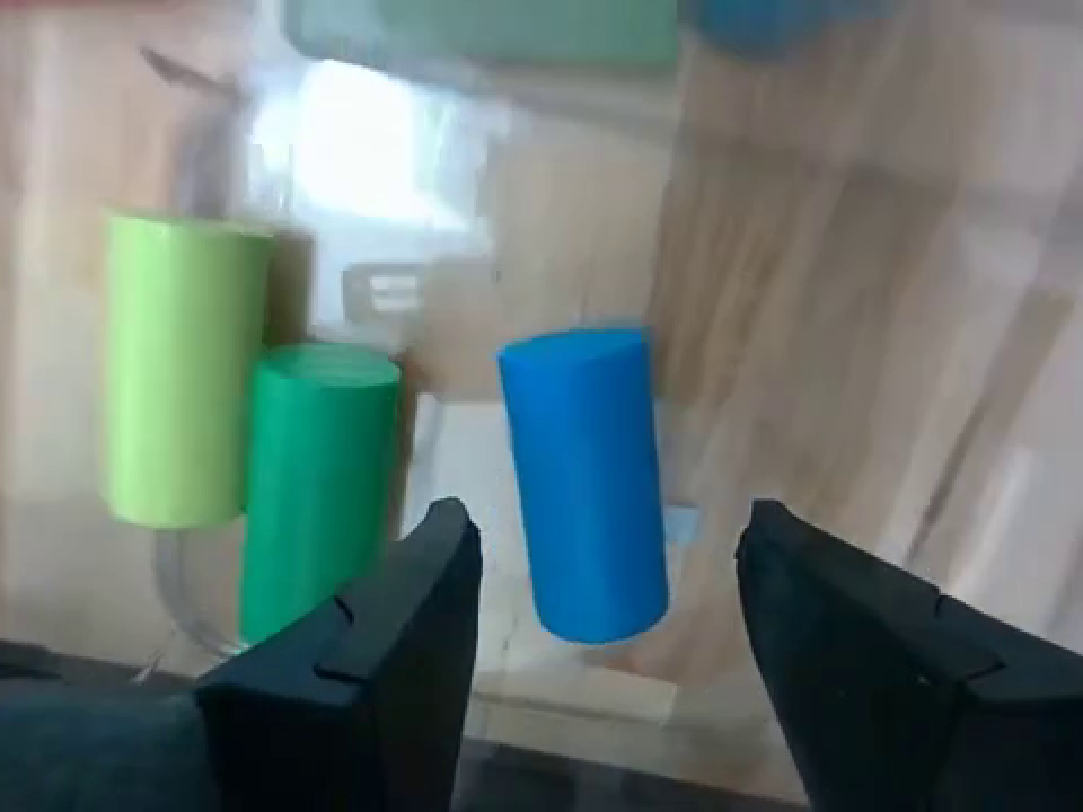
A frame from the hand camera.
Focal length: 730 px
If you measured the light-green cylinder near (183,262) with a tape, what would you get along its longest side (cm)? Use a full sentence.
Taking its longest dimension, the light-green cylinder near (183,262) measures about 6.2 cm.
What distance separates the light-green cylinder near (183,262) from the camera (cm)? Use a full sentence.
The light-green cylinder near (183,262) sits 13.1 cm from the camera.
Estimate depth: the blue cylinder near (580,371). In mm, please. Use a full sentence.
In this image, the depth of the blue cylinder near (580,371) is roughly 135 mm.
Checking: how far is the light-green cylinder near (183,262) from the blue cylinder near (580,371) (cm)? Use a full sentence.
In the real scene, the light-green cylinder near (183,262) and the blue cylinder near (580,371) are separated by 7.4 cm, point to point.
